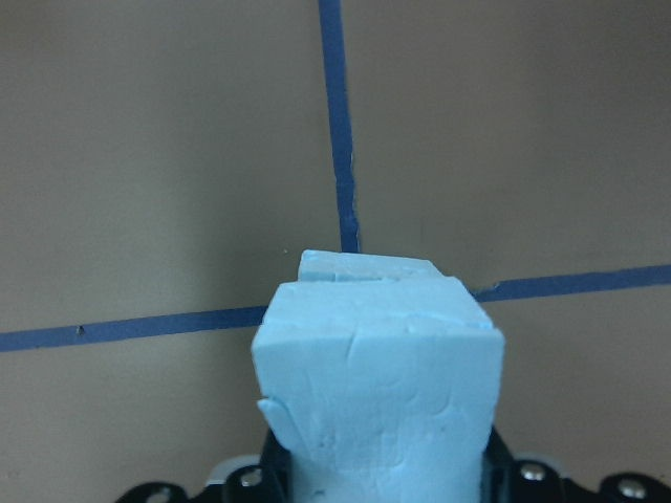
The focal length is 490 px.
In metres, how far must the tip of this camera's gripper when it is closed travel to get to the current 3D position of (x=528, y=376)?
0.120

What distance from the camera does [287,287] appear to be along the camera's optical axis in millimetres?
157

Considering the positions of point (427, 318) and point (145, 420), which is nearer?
point (427, 318)

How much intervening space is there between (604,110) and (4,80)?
28.2 cm

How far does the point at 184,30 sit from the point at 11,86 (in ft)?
0.285

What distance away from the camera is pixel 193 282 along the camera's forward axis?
241 mm

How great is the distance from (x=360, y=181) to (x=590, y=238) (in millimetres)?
115

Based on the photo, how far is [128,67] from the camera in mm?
227

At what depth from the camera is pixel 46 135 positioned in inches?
9.12

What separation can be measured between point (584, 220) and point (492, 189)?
1.87 inches

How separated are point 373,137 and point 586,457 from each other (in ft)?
0.648

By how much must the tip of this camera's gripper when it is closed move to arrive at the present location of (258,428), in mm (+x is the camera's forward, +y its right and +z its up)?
(91, -54, -33)

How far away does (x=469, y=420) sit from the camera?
0.397 ft

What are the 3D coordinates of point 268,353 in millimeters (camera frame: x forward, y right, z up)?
(119, -17, -25)

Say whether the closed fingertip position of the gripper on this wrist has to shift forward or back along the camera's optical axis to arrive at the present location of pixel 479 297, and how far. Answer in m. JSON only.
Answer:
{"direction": "forward", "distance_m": 0.080}

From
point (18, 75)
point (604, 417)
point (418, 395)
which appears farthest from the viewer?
point (604, 417)

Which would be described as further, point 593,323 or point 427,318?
point 593,323

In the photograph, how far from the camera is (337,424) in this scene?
0.123 metres

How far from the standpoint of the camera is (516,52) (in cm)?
22.4

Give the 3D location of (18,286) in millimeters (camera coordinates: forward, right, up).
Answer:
(242, -160, -17)

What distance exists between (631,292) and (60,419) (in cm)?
29.7

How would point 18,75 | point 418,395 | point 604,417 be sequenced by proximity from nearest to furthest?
point 418,395 < point 18,75 < point 604,417

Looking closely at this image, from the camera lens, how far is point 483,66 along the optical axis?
22.5 centimetres

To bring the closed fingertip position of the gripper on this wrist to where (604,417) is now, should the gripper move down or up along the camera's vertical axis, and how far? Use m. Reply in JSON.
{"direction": "down", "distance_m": 0.027}

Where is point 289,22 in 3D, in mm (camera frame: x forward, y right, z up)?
(223, -22, 106)

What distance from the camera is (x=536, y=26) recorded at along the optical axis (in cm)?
22.2

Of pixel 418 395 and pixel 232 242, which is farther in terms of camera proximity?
pixel 232 242
